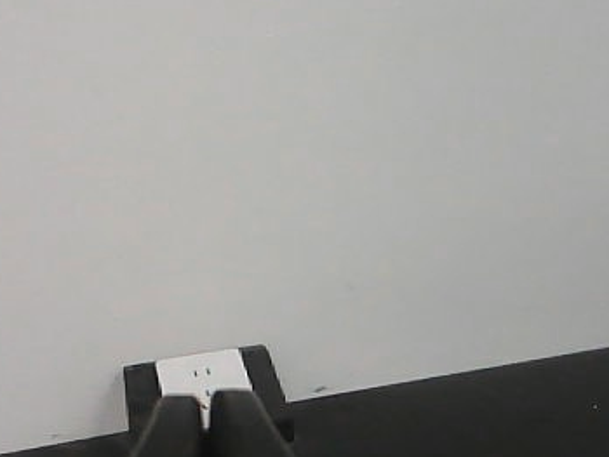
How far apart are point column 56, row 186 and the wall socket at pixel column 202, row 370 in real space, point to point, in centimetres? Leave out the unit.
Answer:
22.7
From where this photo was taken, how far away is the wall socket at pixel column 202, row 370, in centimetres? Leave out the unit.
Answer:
83.0
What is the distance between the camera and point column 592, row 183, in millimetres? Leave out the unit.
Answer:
964
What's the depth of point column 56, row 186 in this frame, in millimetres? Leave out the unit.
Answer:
775
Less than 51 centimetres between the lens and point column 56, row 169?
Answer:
No
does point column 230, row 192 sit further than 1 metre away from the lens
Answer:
No
